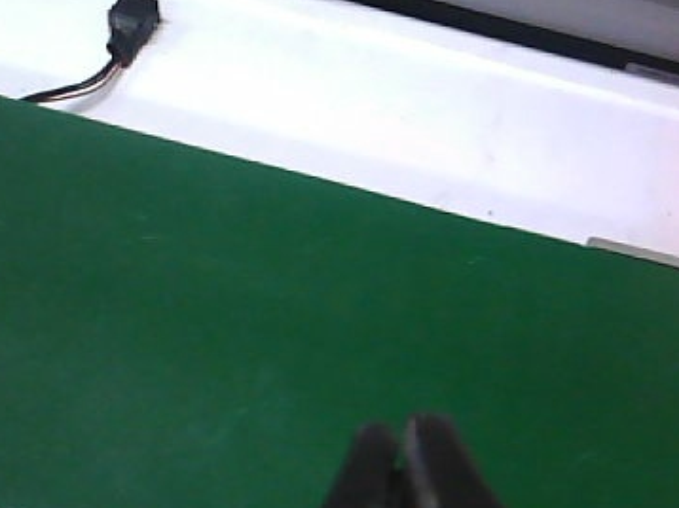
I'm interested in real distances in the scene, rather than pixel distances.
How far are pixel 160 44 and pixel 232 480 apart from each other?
0.874 feet

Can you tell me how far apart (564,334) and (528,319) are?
0.01m

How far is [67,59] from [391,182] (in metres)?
0.17

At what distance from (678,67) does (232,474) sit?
1.123 ft

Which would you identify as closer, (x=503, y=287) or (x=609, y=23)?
(x=503, y=287)

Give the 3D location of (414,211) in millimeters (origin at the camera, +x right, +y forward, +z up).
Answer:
(28, 348, 16)

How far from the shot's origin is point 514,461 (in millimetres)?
299

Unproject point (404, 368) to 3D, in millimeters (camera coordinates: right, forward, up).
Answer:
(22, 313, -39)

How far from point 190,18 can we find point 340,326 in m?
0.24

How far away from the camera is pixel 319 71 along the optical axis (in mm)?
480

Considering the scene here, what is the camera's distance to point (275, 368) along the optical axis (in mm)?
310

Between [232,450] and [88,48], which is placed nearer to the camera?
[232,450]

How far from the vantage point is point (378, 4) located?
511mm

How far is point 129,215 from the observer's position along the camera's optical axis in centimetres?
33.8

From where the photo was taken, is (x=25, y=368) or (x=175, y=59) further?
(x=175, y=59)

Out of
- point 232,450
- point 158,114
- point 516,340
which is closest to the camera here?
point 232,450

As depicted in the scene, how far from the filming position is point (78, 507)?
281 mm

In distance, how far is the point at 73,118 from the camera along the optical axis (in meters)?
0.36

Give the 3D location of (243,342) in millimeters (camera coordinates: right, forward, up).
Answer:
(-32, 314, -29)

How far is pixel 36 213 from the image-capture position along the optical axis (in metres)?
0.34

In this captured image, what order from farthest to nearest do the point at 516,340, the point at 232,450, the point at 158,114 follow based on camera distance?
the point at 158,114 → the point at 516,340 → the point at 232,450

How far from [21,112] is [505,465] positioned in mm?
218

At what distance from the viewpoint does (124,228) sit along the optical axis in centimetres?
33.4
